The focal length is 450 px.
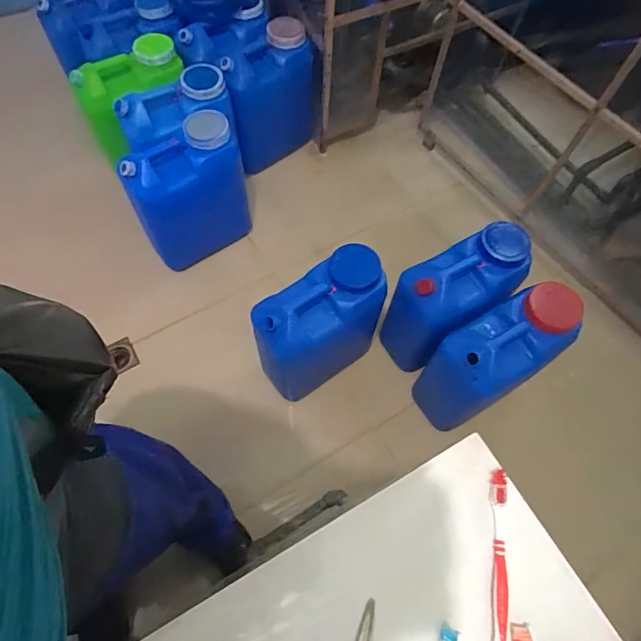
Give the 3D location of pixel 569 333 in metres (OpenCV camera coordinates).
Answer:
(0.552, 0.030, 0.999)

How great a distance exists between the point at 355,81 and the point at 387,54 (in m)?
0.133

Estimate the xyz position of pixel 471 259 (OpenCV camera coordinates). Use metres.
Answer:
(0.365, -0.147, 1.086)

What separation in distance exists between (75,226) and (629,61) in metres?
1.675

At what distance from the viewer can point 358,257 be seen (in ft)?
3.395

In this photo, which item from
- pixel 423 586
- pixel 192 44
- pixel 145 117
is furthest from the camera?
pixel 192 44

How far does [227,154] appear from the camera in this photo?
124.1 centimetres

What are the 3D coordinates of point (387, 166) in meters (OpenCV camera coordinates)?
(0.258, -0.589, 1.723)

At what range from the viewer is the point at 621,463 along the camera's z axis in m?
1.397

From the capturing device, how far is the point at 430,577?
14.23 inches

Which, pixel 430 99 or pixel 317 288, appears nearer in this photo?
pixel 317 288

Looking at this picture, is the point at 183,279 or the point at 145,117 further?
the point at 183,279

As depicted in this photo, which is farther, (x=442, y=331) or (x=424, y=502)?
(x=442, y=331)

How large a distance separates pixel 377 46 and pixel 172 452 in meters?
1.397

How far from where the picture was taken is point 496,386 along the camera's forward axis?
1.011 m

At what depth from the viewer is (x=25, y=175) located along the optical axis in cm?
160.4

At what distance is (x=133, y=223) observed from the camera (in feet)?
5.069

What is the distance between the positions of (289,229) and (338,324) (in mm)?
657

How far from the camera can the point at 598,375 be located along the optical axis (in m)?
1.481

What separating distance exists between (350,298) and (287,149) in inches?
35.53

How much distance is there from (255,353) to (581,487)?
0.993 m

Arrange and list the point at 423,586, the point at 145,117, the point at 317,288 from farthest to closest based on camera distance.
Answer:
the point at 145,117 > the point at 317,288 > the point at 423,586

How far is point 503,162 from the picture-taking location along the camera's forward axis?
1724mm
